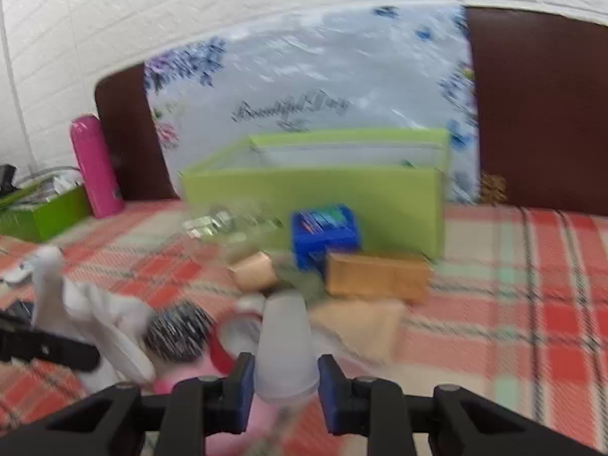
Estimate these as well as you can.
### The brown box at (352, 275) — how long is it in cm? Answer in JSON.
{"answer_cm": 8.1}

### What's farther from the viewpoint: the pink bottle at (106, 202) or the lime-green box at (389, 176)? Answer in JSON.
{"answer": "pink bottle"}

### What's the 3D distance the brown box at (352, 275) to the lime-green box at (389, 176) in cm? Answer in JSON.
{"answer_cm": 9.1}

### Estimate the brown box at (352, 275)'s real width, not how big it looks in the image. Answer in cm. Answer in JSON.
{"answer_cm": 3.1}

